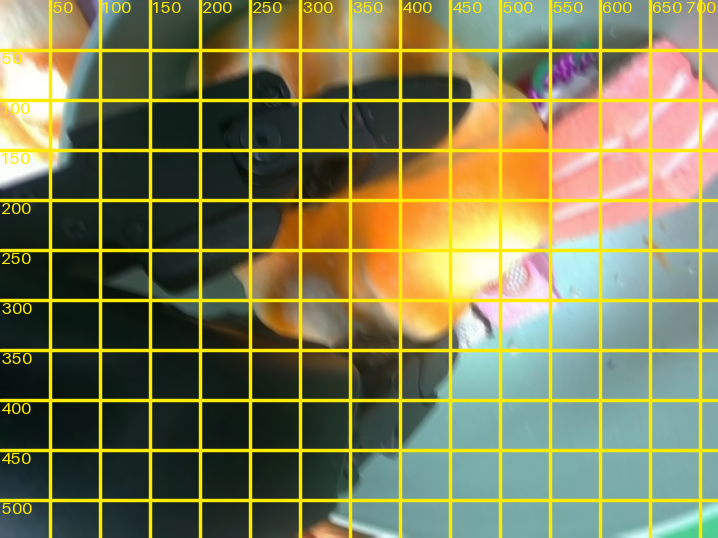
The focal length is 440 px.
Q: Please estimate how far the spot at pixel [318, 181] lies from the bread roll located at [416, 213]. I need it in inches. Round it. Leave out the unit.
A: 1
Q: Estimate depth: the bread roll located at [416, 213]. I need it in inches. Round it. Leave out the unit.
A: 4
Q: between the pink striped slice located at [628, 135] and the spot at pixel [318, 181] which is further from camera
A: pink striped slice located at [628, 135]
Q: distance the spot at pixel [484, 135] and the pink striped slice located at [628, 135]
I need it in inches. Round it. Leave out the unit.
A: 2
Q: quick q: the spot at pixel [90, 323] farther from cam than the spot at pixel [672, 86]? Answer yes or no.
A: no
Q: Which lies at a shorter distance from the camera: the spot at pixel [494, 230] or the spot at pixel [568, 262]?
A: spot at pixel [494, 230]
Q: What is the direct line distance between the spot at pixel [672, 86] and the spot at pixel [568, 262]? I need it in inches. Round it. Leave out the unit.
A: 3
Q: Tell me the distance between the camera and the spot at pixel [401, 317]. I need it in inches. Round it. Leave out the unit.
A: 4
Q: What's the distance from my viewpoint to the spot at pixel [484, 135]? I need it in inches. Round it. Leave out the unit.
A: 4
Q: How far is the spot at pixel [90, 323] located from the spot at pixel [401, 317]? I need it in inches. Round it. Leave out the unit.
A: 3
